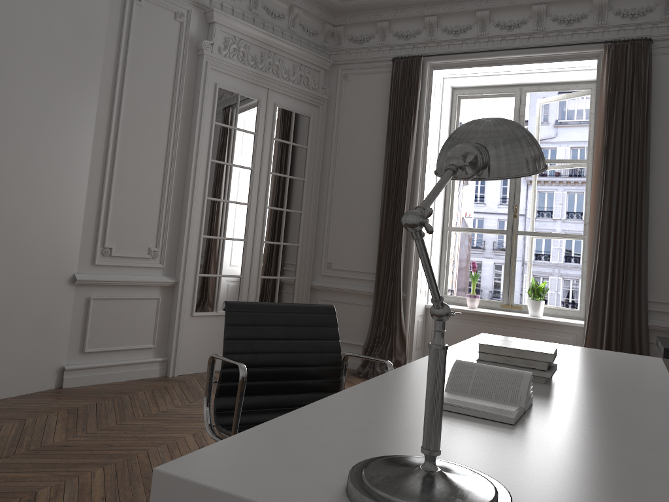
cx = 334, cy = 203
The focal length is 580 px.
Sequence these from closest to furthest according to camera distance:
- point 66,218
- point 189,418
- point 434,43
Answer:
point 189,418 → point 66,218 → point 434,43

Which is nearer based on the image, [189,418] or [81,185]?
[189,418]

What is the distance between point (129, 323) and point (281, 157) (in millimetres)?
2099

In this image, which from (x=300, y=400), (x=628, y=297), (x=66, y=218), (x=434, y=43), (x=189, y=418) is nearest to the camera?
(x=300, y=400)

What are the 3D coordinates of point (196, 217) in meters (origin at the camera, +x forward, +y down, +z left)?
(4.94, 0.12, 1.18)

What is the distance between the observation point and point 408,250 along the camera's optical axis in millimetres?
5600

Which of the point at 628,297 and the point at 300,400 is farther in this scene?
the point at 628,297

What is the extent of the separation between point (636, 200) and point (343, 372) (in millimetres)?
3478

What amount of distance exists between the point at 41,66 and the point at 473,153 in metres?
3.76

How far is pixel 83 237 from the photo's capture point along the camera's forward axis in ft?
14.0

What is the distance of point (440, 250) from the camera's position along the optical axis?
6130 mm

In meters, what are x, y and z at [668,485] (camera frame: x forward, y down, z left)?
(1.11, 0.54, -0.64)

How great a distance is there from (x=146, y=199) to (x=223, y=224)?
0.76 meters

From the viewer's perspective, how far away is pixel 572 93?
600cm

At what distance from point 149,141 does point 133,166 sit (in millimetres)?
251

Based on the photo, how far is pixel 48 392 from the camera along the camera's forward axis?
4.01 m

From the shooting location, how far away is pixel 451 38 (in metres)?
5.61

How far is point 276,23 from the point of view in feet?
18.5

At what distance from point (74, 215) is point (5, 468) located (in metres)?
1.93

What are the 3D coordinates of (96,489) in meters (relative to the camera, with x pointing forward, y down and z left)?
(2.57, 1.27, 1.06)

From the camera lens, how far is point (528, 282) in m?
6.18

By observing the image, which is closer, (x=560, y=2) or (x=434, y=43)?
(x=560, y=2)

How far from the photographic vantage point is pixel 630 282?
4.64 m
